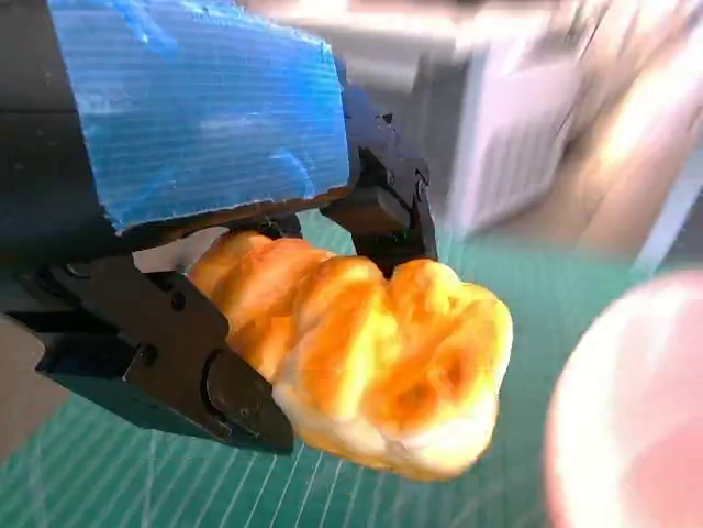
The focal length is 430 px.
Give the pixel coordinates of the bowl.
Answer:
(637, 418)

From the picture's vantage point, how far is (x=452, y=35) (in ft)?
2.792

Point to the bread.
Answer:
(374, 352)
